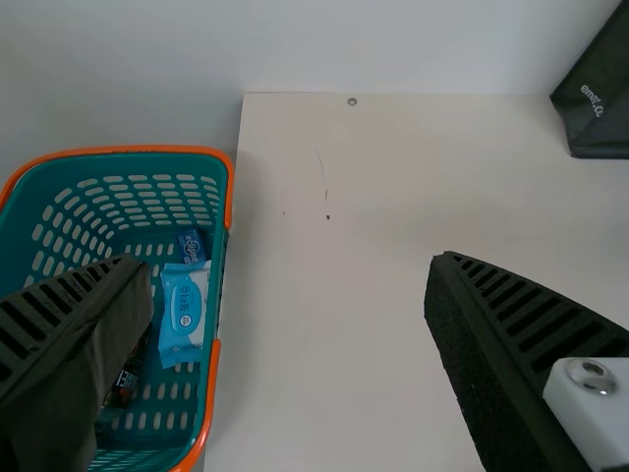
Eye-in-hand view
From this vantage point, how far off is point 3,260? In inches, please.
17

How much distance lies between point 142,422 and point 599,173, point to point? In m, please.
0.71

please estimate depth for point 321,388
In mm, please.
411

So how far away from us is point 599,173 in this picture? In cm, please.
52

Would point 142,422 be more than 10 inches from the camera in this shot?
Yes

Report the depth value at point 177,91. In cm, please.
60

